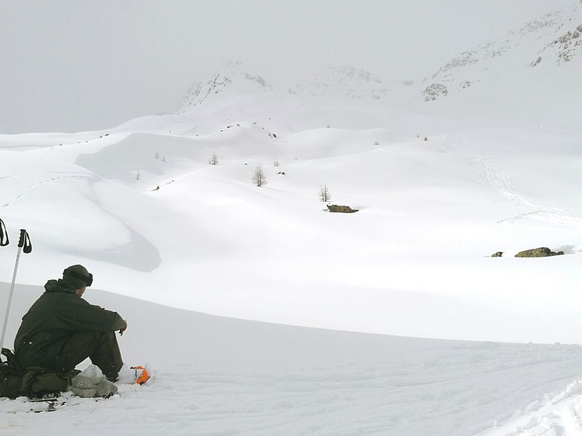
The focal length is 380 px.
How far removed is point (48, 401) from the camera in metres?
3.33

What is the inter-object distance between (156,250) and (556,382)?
10.8 m

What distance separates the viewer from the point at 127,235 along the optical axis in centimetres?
1180

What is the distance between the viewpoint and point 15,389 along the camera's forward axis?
11.1ft

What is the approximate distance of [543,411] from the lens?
10.00ft

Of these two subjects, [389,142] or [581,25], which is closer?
[389,142]

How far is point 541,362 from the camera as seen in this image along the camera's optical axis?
4097 millimetres

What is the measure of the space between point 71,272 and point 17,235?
7016mm

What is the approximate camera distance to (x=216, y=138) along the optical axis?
4286 cm

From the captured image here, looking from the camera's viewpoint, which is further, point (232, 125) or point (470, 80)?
point (470, 80)

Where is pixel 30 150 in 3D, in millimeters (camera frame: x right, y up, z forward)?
(-21847, 5845, 33557)

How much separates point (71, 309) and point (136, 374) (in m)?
0.90

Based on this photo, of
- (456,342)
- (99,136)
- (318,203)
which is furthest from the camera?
(99,136)

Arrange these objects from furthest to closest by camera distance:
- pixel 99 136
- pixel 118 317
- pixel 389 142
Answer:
pixel 99 136 → pixel 389 142 → pixel 118 317

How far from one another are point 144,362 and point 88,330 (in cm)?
109

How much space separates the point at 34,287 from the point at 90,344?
3482 millimetres

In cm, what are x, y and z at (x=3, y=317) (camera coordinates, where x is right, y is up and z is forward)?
(-361, -124, 516)

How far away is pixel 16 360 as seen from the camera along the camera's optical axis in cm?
356

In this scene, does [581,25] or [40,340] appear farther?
[581,25]

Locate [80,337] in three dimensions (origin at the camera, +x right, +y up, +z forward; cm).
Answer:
(-185, -105, 357)

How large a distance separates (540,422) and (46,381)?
13.1 feet

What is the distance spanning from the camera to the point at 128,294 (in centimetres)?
705

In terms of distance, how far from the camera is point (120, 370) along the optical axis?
3857mm
